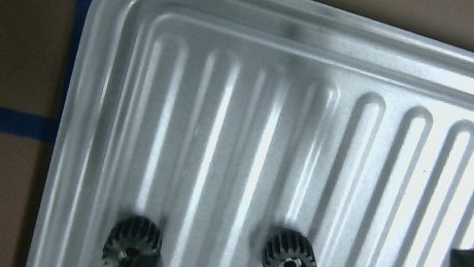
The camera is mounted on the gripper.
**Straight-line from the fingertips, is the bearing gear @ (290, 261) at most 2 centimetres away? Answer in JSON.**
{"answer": false}

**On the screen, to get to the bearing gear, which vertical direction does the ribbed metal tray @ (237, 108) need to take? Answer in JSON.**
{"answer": "down"}

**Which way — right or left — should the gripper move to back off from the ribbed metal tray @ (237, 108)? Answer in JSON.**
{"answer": "right"}

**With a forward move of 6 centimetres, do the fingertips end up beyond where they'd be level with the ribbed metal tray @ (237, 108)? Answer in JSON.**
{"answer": true}

